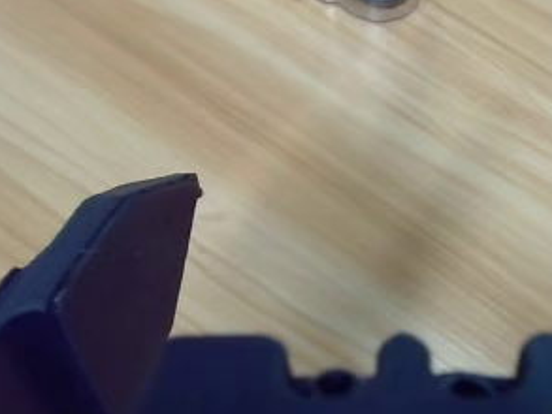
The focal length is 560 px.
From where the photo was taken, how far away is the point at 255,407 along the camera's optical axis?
0.05m

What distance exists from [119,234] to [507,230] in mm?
286

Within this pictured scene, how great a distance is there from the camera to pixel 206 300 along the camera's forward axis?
34.1cm

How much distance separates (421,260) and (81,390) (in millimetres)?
269

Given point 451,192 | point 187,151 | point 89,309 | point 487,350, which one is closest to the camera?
point 89,309

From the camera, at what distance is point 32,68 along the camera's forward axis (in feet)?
1.29

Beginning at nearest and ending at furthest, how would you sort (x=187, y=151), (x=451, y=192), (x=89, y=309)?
(x=89, y=309) < (x=451, y=192) < (x=187, y=151)

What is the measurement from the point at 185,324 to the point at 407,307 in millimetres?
128

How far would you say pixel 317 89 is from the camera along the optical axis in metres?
0.37

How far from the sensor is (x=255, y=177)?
1.171 feet

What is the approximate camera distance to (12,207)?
0.37m

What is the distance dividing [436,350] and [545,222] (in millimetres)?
106

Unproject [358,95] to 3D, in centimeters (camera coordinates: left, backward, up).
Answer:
(-5.3, -36.4, 7.4)

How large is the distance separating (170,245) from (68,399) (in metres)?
0.03

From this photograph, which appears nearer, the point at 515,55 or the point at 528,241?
the point at 528,241

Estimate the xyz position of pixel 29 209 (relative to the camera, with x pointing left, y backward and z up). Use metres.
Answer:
(0.142, -0.369, -0.002)

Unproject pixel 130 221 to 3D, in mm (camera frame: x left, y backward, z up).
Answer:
(23, -98, -2)

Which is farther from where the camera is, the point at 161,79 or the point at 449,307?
the point at 161,79

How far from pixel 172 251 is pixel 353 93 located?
27.3 cm

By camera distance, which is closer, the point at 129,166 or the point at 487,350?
the point at 487,350

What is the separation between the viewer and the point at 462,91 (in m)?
0.35

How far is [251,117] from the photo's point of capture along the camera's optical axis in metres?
0.37

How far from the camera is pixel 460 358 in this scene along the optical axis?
312 millimetres
